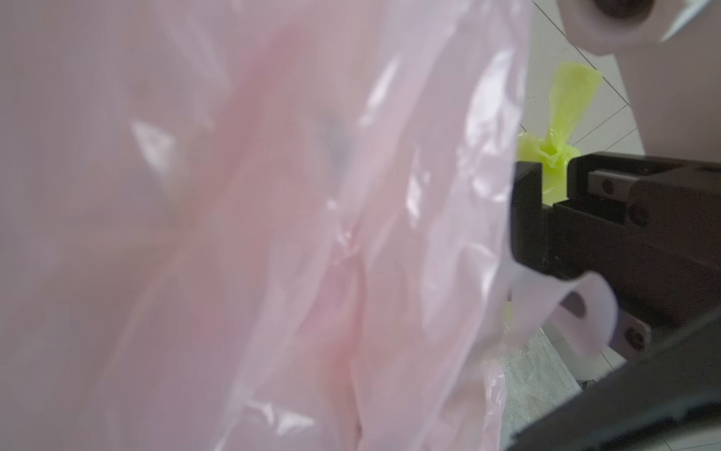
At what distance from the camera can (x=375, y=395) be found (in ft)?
0.440

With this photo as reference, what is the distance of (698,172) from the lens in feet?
0.322

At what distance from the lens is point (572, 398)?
76 mm

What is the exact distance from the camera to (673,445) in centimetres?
9.2
